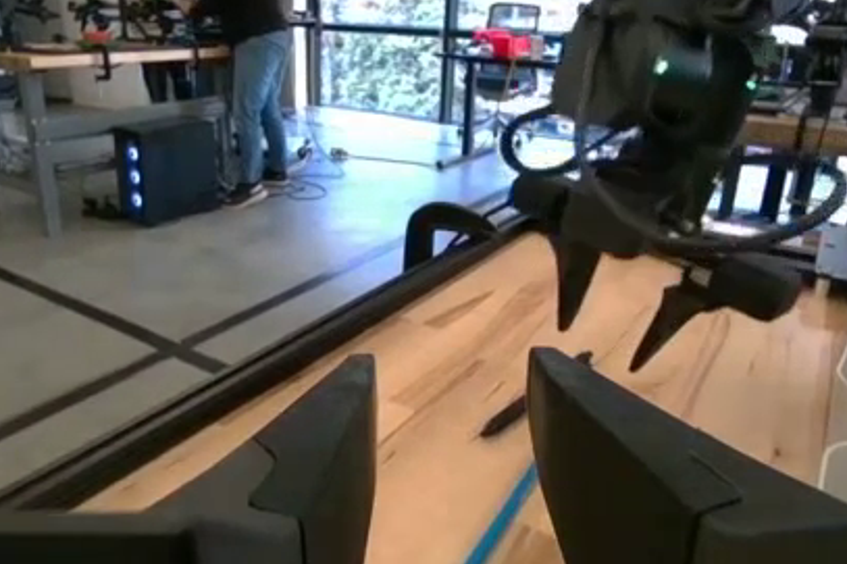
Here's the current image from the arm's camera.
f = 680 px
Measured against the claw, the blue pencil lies right.
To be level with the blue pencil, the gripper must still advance 181 millimeters.
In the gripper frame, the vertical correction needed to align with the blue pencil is 188 millimeters down.
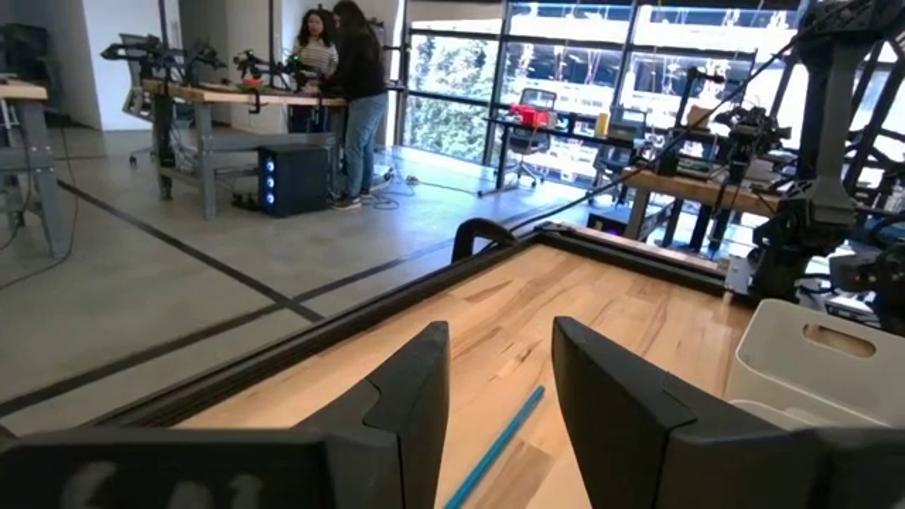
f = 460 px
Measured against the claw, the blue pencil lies right.
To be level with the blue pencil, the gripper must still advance 183 millimeters.
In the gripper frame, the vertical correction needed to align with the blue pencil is 190 millimeters down.
